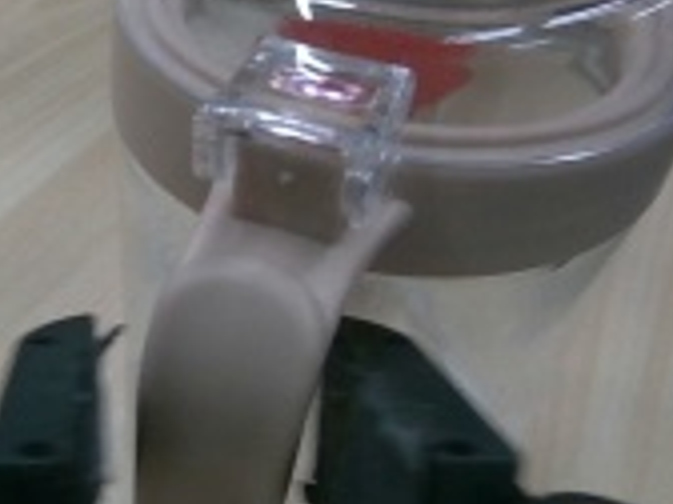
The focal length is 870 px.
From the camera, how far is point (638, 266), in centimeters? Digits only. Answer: 24.3
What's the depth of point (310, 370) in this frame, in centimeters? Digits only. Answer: 8.8
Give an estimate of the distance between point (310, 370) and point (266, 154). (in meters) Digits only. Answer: 0.022
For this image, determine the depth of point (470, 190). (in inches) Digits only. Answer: 4.0
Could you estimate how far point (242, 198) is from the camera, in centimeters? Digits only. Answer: 8.9
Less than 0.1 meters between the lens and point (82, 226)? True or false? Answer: false
